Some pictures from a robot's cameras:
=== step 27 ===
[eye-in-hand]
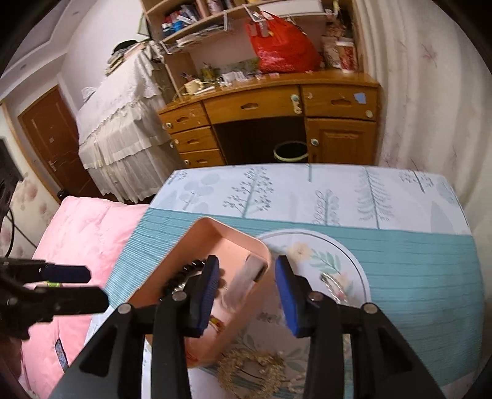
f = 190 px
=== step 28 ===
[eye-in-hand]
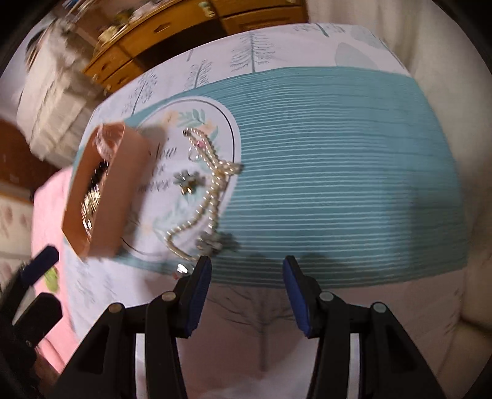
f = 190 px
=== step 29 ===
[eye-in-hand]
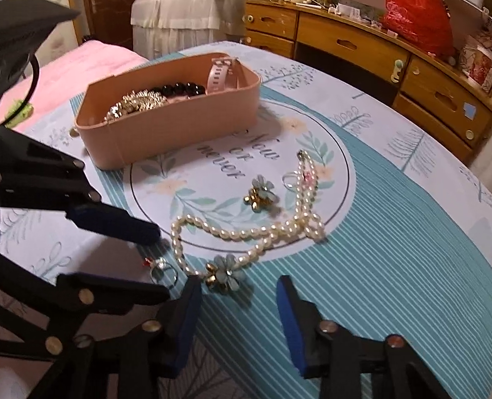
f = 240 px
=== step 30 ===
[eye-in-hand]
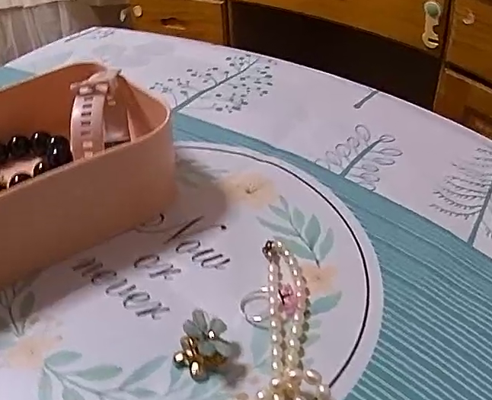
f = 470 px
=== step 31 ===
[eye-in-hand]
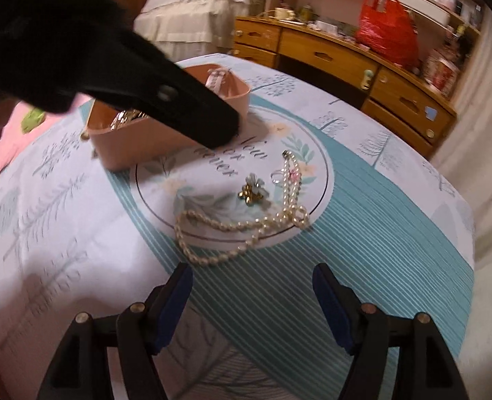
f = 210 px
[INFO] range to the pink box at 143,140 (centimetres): 16.7
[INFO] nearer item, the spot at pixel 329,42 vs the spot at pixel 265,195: spot at pixel 265,195
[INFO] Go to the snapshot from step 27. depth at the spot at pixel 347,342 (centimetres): 14.3
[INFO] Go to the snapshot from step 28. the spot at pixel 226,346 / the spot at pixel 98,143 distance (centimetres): 26.6
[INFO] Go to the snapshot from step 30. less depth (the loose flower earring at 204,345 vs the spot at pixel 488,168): loose flower earring at 204,345
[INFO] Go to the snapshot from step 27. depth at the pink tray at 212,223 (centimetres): 26.3
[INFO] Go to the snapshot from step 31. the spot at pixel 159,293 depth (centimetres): 8.0
